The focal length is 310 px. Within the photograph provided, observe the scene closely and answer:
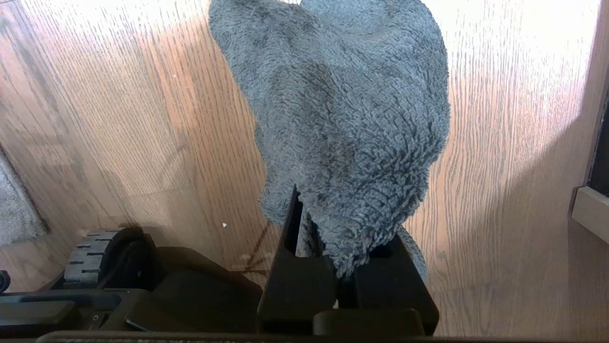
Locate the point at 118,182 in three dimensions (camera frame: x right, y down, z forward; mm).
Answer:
(-297, 23, 494)

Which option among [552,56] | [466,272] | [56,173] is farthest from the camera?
[466,272]

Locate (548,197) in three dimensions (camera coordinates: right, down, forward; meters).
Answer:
(0.409, 0.050, 0.498)

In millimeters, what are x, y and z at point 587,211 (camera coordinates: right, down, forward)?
(449, 69, 469)

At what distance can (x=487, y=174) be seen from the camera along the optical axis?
0.48 m

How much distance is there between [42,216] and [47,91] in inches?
8.87

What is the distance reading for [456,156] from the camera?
47.0 cm

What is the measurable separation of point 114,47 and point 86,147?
16.5 cm

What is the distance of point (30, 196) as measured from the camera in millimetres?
506

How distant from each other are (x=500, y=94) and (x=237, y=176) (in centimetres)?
40.7

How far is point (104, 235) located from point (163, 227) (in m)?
0.09

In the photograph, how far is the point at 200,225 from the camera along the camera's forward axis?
52.4cm

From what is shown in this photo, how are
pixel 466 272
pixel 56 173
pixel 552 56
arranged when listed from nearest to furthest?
1. pixel 552 56
2. pixel 56 173
3. pixel 466 272

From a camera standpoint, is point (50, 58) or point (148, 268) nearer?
point (50, 58)

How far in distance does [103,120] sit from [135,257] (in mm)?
214

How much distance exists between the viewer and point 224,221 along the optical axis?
0.52 meters

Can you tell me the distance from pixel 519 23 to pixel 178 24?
44.7 cm

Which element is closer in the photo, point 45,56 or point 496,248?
point 45,56

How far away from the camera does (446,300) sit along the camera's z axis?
23.21 inches

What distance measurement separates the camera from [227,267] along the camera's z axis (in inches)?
22.03

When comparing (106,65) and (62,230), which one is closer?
(106,65)

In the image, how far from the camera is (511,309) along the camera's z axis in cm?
59.8

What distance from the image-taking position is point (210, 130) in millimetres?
457
